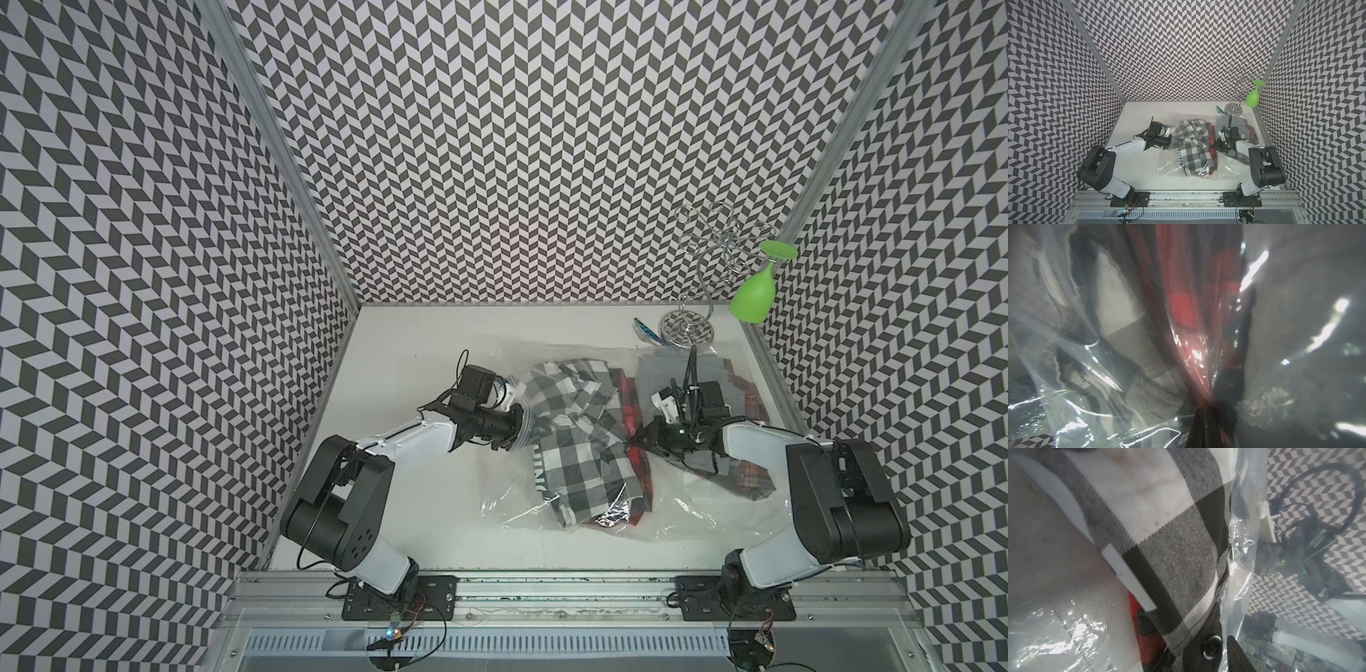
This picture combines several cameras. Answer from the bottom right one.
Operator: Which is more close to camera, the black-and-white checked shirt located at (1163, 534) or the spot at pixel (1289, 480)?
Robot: The black-and-white checked shirt located at (1163, 534).
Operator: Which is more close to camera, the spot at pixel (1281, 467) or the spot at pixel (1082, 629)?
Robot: The spot at pixel (1082, 629).
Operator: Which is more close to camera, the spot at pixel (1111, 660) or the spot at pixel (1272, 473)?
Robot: The spot at pixel (1111, 660).
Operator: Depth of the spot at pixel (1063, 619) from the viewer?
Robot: 4.0 inches.
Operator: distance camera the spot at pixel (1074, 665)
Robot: 4.4 inches.
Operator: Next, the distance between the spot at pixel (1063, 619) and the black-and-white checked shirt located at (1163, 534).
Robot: 4.6 inches.
